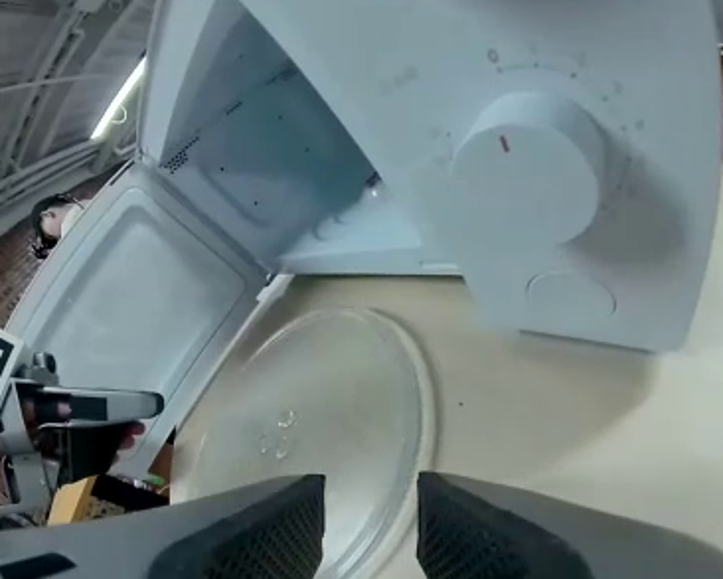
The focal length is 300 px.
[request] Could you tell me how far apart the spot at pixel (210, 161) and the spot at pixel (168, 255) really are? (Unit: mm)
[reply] 132 mm
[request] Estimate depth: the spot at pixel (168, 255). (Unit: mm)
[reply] I'd estimate 344 mm.
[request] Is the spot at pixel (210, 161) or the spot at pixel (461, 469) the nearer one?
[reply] Should be the spot at pixel (461, 469).
